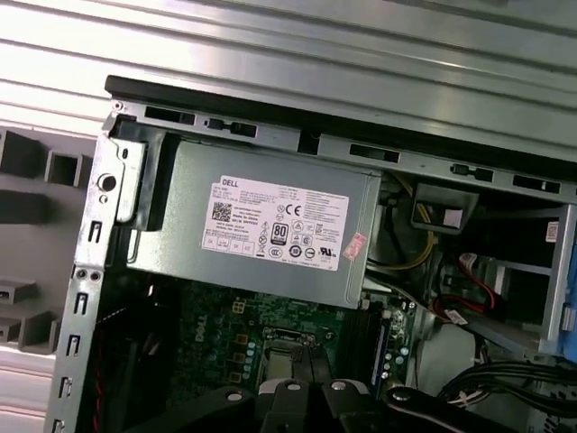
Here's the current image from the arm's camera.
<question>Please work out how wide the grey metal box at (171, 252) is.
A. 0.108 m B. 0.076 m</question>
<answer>B.</answer>
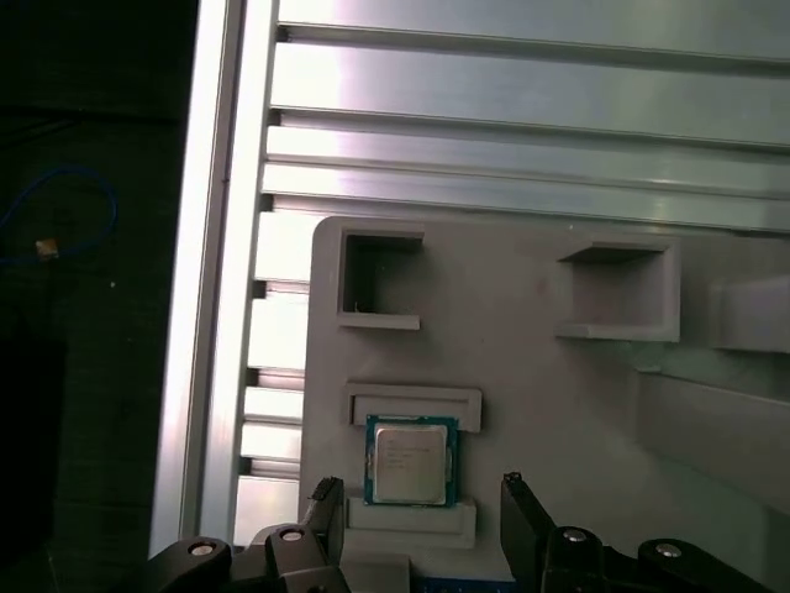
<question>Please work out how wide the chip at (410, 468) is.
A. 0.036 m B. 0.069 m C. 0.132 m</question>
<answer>A.</answer>
